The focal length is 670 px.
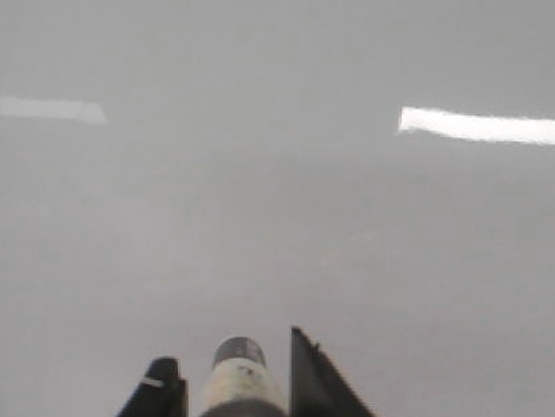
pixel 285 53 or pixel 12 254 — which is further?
pixel 12 254

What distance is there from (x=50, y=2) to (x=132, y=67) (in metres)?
0.052

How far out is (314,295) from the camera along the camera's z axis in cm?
28.9

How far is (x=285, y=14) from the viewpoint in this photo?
29.0 cm

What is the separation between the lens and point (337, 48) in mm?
286

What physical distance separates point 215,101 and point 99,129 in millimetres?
57

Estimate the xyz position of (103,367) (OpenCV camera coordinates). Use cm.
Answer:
(-8.2, 7.5, 30.8)

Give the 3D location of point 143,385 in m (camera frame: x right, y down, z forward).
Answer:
(-0.022, 0.028, 0.106)

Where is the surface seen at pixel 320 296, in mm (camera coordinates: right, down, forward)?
(19, 38, 288)

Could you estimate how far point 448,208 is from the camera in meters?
0.278

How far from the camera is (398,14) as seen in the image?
28.1cm

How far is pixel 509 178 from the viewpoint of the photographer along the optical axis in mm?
274

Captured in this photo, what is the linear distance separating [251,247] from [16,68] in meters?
0.141

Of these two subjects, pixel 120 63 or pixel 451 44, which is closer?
pixel 451 44

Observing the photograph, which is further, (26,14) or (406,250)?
(26,14)

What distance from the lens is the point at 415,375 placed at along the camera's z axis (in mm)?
281

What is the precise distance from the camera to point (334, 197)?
11.28 inches

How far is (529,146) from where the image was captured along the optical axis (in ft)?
0.893

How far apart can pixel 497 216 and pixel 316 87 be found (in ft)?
0.296

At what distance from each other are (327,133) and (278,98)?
0.026 meters

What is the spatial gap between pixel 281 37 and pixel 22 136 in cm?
13.1
